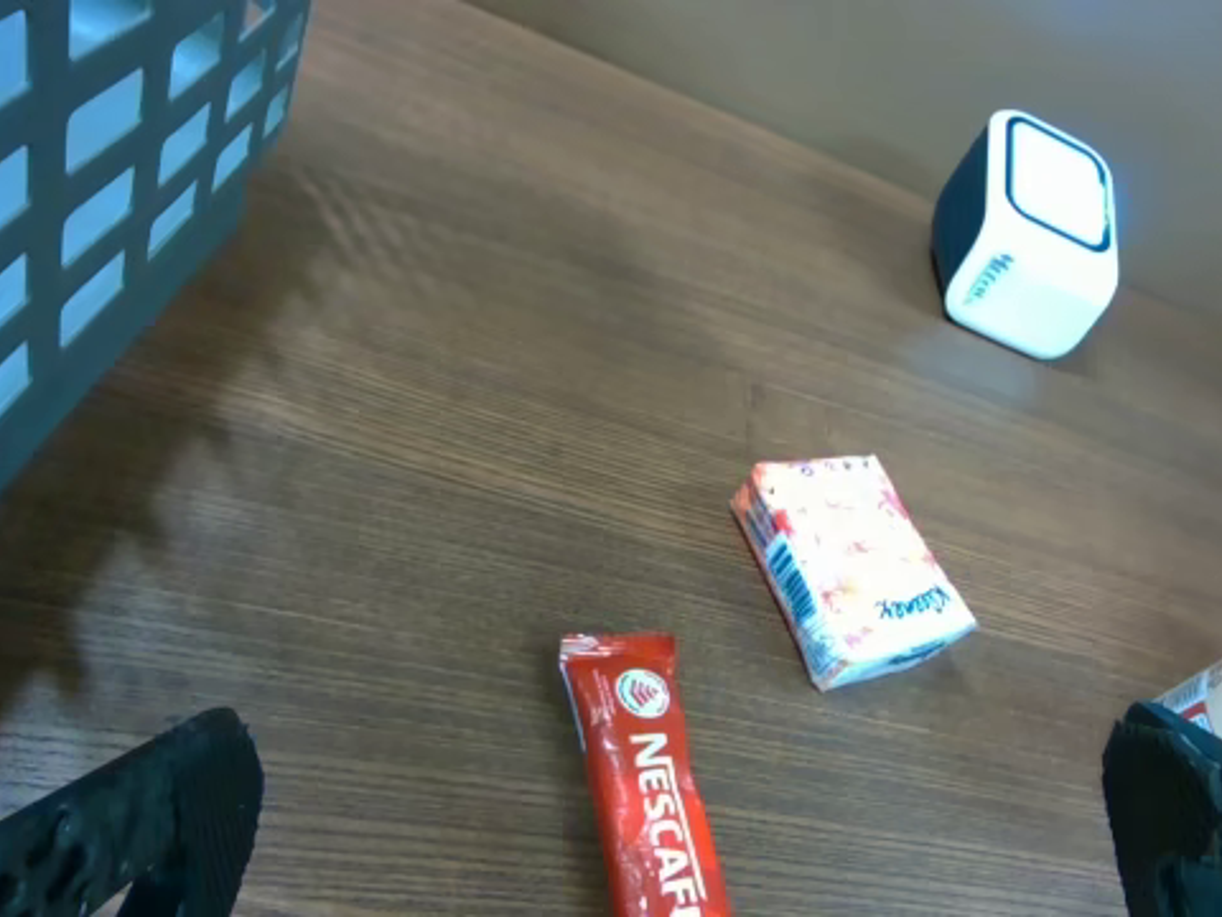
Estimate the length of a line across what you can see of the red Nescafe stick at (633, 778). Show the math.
True size ~ 2.5 cm
Opposite edges: (591, 788), (690, 767)
Size in pixels = sqrt((690 - 591)**2 + (788 - 767)**2) = 101 px
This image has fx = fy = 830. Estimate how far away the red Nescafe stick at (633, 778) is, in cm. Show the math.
Depth = focal length * true size / size in pixels = 830 * 2.5 / 101 = 20.5 cm
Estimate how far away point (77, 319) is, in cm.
17.9
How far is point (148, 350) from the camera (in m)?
0.243
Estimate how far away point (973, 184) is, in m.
0.476
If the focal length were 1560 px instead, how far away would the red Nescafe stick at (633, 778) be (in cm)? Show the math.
Depth = focal length * true size / size in pixels = 1560 * 2.5 / 101 = 38.6 cm
